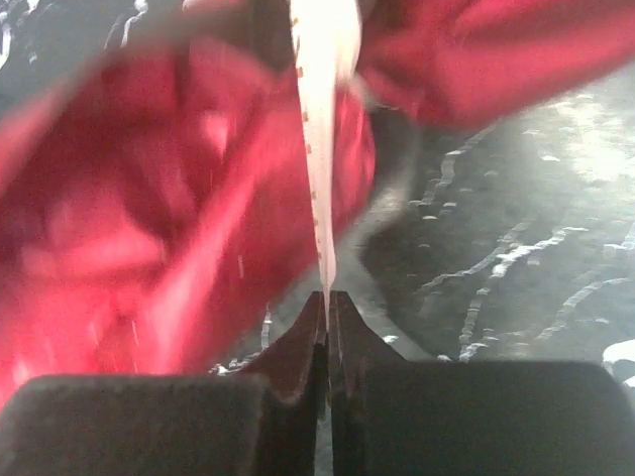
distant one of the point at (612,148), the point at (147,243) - the point at (147,243)
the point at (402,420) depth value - 3.1 centimetres
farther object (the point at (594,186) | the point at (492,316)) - the point at (492,316)
